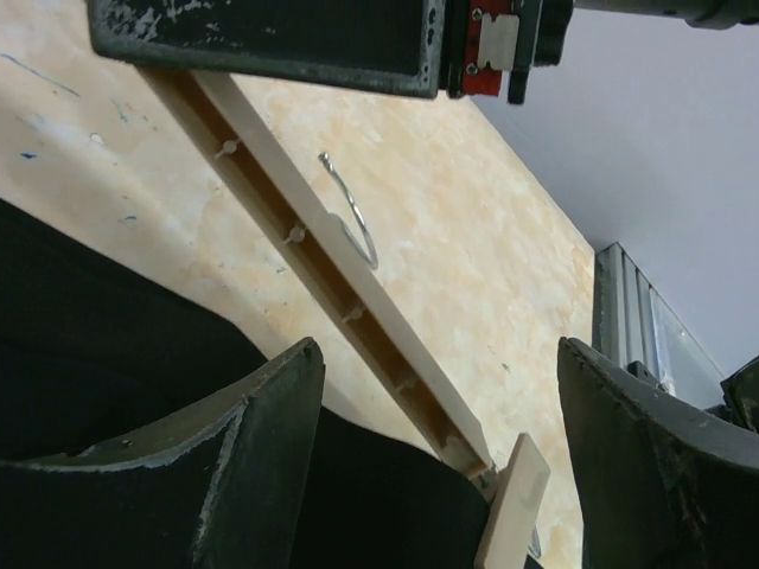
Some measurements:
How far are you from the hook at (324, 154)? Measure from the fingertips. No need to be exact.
My estimate: 18 centimetres.
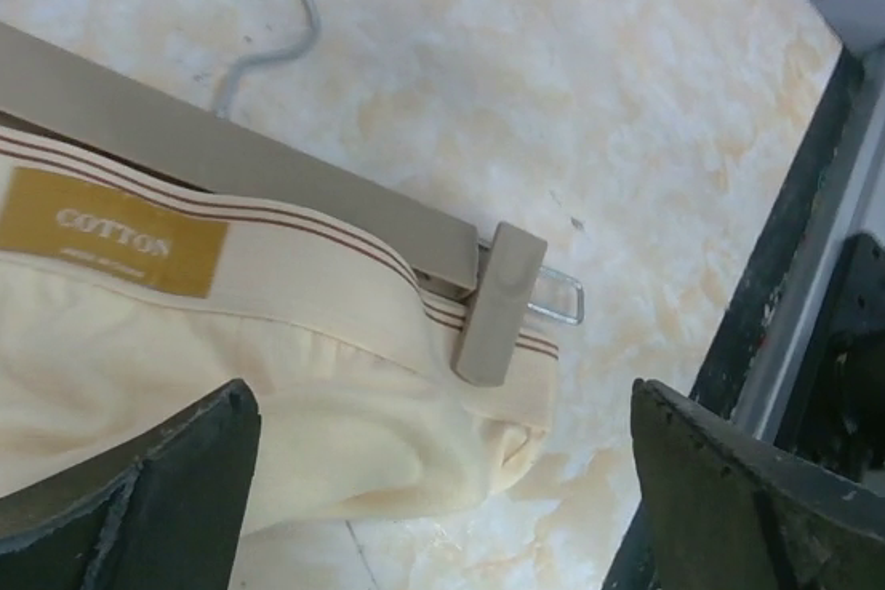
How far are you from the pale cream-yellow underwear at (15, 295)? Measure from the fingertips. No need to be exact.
My estimate: 11 centimetres.
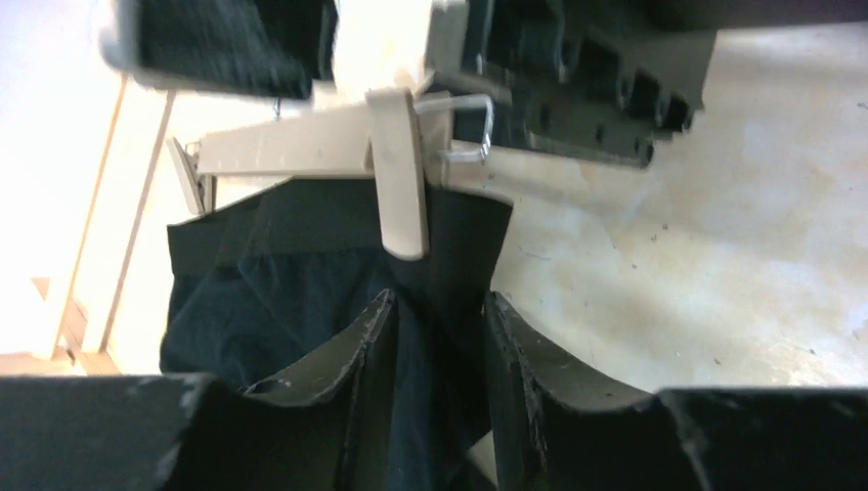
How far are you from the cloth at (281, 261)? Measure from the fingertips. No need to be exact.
My estimate: 11 centimetres.
